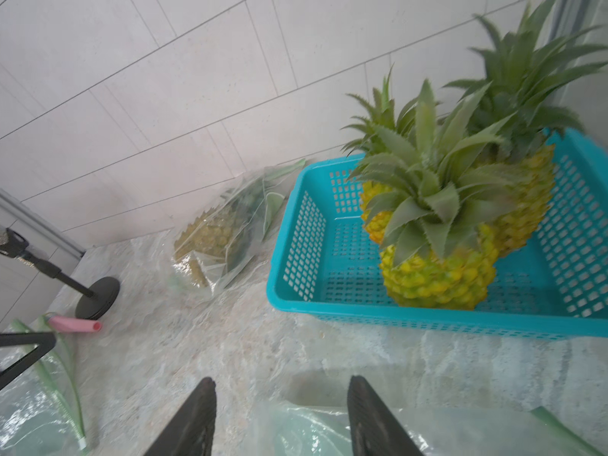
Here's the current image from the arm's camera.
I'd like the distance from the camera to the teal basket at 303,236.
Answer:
about 41.9cm
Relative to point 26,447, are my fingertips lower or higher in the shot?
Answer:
higher
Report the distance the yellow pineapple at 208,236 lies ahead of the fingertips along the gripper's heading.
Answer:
about 32.3cm
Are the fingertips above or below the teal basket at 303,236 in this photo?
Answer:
below
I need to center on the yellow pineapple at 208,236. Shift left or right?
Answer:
left
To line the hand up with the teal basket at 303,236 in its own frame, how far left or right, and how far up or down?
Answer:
3.3cm to the right / 9.3cm down
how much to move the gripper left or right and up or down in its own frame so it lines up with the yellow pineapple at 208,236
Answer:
12.6cm to the left / 9.7cm down
